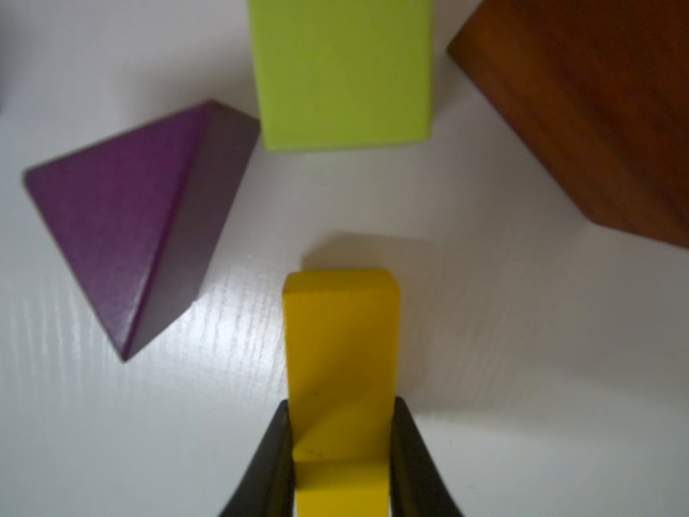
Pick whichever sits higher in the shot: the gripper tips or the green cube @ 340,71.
In the shot, the green cube @ 340,71 appears higher than the gripper tips.
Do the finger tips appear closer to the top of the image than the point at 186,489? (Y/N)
Y.
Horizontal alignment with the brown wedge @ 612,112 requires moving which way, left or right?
I'd say right.
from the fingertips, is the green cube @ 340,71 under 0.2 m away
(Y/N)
Y
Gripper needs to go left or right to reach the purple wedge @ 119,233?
Left, that's it.
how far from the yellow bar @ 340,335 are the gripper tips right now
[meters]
0.037 m away.
